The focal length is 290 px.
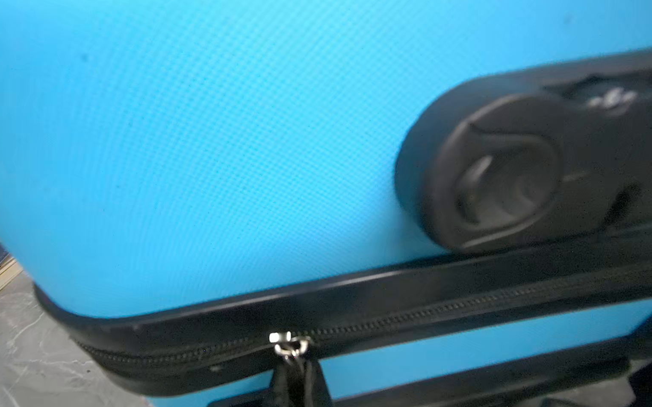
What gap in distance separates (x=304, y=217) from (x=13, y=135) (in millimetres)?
60

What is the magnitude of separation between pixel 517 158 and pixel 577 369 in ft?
0.481

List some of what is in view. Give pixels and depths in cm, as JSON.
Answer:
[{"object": "combination lock", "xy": [529, 168], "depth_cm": 6.6}]

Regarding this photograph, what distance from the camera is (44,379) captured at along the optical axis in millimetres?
187

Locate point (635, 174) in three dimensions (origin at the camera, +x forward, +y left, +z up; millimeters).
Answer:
(72, -71, 6)

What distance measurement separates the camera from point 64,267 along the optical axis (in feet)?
0.222

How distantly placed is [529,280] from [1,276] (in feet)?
1.416

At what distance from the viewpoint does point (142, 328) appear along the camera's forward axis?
7.8 centimetres

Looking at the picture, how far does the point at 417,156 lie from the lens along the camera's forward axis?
2.51 inches

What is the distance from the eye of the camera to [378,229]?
77mm

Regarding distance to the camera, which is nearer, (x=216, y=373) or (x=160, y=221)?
(x=160, y=221)

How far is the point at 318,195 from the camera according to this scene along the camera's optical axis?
2.69 inches

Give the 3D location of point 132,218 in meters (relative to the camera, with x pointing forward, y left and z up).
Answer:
(0.063, 0.045, -0.003)

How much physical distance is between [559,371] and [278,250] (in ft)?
0.517

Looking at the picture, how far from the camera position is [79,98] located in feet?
0.166

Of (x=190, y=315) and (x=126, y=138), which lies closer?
(x=126, y=138)

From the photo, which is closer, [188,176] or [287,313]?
[188,176]

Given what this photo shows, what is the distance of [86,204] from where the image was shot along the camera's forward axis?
0.195 feet
